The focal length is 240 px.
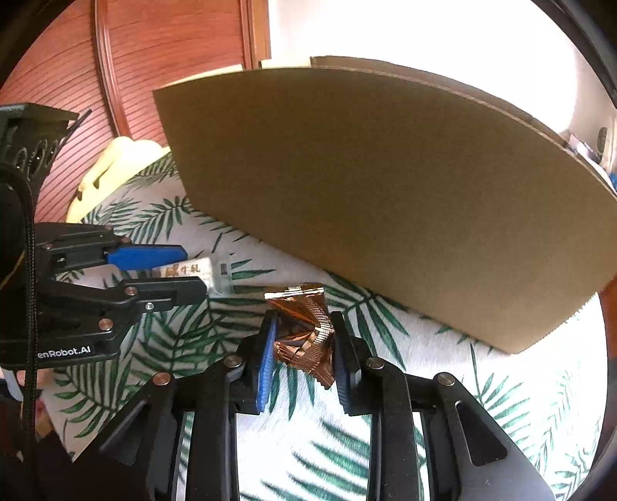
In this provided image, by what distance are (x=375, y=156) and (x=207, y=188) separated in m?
0.134

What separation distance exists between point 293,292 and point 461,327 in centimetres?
10.6

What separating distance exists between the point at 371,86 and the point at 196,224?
0.181m

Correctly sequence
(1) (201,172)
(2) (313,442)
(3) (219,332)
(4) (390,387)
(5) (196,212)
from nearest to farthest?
(4) (390,387) → (2) (313,442) → (3) (219,332) → (1) (201,172) → (5) (196,212)

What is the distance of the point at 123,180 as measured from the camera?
47.2 centimetres

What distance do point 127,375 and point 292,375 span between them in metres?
0.108

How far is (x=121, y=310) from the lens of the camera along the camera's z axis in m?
0.085

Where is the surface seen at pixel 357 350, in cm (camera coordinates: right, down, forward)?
(2.2, 3.8, 8.8)

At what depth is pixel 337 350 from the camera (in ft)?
0.288

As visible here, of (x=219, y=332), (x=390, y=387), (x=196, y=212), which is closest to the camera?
(x=390, y=387)

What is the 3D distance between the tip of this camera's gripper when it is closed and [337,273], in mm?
41

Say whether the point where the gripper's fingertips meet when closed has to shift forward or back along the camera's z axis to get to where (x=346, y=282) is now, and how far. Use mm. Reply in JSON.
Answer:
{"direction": "forward", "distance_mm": 23}

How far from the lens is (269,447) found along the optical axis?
8.8cm

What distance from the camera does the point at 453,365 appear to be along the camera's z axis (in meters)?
0.109

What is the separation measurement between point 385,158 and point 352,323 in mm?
93

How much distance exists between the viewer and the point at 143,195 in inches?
9.48

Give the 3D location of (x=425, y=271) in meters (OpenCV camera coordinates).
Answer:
(0.062, 0.008, 0.106)

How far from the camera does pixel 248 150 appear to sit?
0.375 ft

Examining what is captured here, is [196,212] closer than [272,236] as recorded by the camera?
No

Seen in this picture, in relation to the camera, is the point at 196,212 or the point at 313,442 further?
the point at 196,212

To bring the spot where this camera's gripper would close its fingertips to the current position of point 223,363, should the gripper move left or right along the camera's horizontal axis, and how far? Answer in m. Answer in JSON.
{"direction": "left", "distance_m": 0.029}

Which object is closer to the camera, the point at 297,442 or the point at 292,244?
the point at 297,442

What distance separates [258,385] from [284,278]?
0.090 metres

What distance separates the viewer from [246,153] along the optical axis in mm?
117

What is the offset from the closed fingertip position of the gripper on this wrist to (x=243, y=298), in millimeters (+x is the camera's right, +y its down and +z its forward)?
(-38, -9, 17)

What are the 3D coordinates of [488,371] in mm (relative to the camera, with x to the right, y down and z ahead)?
(117, 73, 101)

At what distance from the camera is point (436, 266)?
0.100 m
